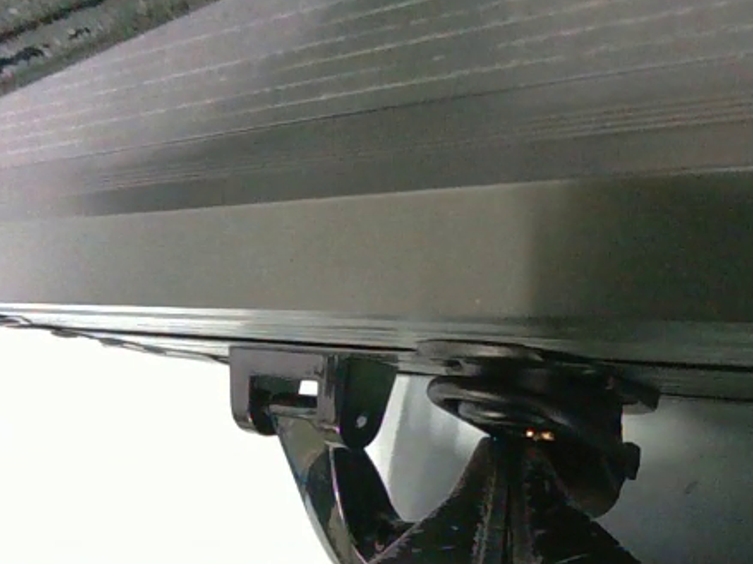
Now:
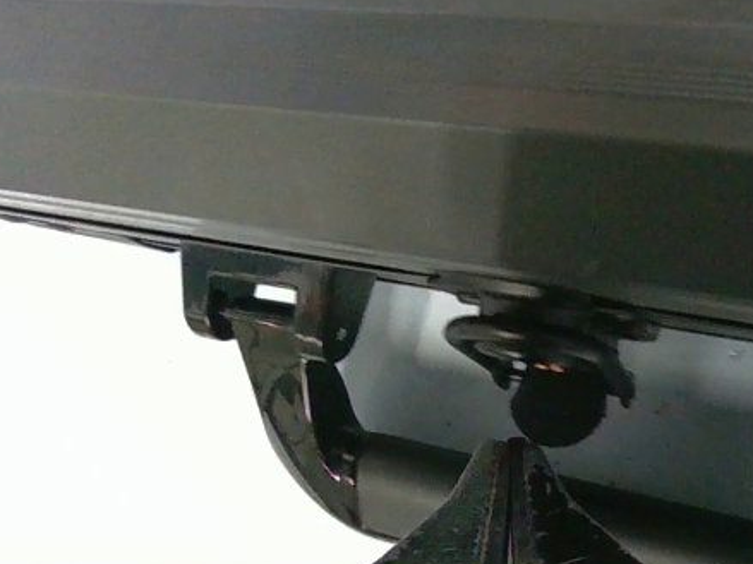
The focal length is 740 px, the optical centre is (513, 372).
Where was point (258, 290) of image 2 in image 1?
[301, 387]
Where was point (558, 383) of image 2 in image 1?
[544, 448]
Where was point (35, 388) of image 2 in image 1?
[142, 501]
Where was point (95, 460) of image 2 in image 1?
out of view
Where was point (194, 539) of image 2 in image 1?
out of view
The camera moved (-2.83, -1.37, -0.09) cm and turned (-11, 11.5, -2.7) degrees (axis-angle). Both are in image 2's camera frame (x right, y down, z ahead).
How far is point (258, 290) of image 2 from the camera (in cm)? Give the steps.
Same point in image 1: (301, 387)
Lens distortion: small
Without the rotation = (301, 387) rotated by (11, -11.5, 2.7) degrees = (125, 223)
Disparity in x = 125 - 258 = -133 px
Pixels from centre = 125 - 513 = -388 px
Depth = (focal length × move right - pixels from centre × move ahead) / disparity = (740 × (-2.83) - (-388) × (-0.09)) / (-133) = (-2094.2 - 34.92) / (-133) = -2129.12 / (-133) = 16.0 cm
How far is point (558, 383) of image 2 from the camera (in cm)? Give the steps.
Same point in image 1: (544, 448)
Lens distortion: small
Without the rotation = (544, 448) rotated by (11, -11.5, 2.7) degrees = (394, 303)
Disparity in x = 394 - 558 = -164 px
Pixels from centre = 394 - 513 = -119 px
Depth = (focal length × move right - pixels from centre × move ahead) / disparity = (740 × (-2.83) - (-119) × (-0.09)) / (-164) = (-2094.2 - 10.71) / (-164) = -2104.91 / (-164) = 12.8 cm
